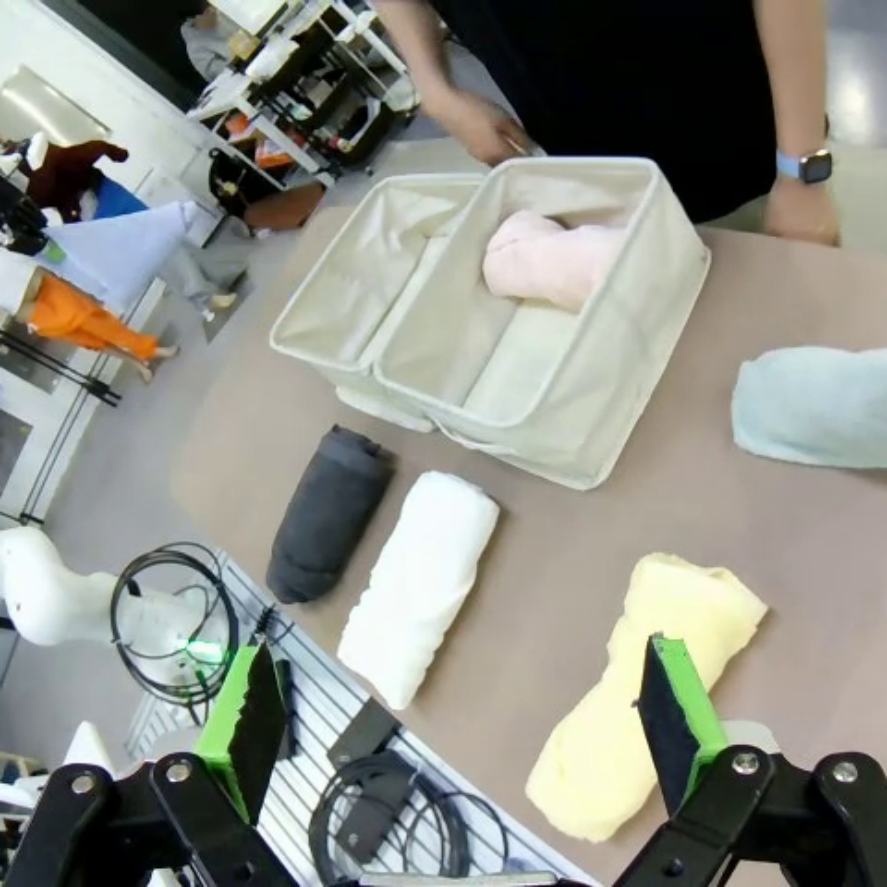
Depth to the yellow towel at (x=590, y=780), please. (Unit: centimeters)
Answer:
44.1 centimeters
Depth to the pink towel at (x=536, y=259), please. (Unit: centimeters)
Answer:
62.0 centimeters
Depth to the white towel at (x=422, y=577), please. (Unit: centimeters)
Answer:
60.8 centimeters
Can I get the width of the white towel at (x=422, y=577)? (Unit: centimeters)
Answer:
9.1 centimeters
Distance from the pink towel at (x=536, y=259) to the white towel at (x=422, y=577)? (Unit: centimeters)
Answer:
31.8 centimeters
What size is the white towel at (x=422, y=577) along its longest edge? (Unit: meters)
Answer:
0.207 meters
